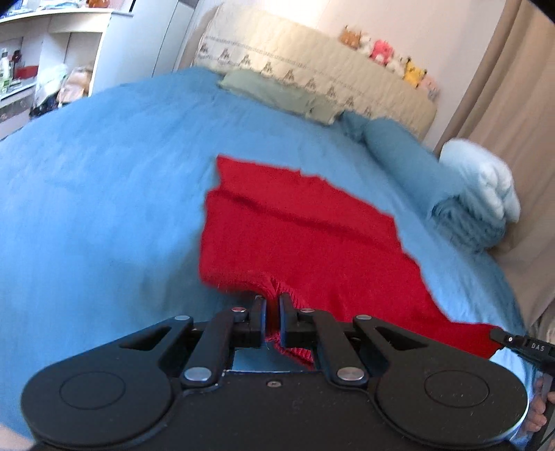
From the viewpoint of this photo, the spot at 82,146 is 34.8 centimetres away.
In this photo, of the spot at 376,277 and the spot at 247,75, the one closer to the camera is the spot at 376,277.
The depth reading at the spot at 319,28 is 130.7 centimetres.
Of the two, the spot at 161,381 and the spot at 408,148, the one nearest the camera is the spot at 161,381.
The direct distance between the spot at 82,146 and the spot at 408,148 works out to 112.8 centimetres.
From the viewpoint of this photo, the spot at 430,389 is 4.8 centimetres away.
